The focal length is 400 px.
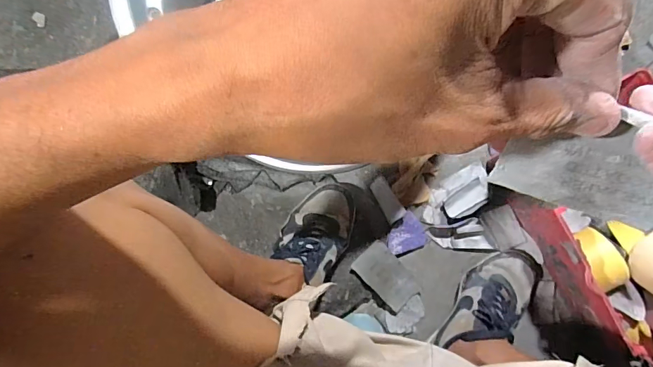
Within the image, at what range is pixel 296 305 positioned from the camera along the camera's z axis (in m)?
0.392

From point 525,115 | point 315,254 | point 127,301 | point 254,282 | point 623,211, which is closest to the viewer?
point 525,115

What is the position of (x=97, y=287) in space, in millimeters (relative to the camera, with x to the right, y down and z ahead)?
(-129, 59, 227)

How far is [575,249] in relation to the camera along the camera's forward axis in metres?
0.514

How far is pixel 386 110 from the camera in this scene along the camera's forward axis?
10.4 centimetres

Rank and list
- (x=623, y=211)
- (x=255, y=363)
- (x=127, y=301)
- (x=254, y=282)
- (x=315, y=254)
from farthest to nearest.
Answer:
(x=315, y=254) → (x=254, y=282) → (x=255, y=363) → (x=127, y=301) → (x=623, y=211)

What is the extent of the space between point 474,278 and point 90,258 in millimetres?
563

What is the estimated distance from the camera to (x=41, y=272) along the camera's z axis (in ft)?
0.657

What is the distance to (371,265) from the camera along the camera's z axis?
2.159 ft

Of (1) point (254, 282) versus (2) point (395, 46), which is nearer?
(2) point (395, 46)

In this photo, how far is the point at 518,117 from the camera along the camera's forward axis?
0.125 m

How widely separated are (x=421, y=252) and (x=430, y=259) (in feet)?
0.065

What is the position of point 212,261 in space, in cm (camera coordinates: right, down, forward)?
(-9.7, 6.6, 34.2)

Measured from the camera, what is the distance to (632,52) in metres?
0.676

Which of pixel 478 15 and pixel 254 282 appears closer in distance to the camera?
pixel 478 15

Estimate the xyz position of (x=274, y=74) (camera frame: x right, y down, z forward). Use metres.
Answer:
(-0.013, -0.027, 0.100)

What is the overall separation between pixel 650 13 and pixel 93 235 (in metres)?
0.833

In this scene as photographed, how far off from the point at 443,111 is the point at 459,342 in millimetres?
530

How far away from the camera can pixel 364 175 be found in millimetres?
696

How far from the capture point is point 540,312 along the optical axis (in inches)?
25.74

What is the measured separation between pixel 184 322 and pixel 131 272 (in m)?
0.055

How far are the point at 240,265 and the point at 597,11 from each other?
14.71 inches
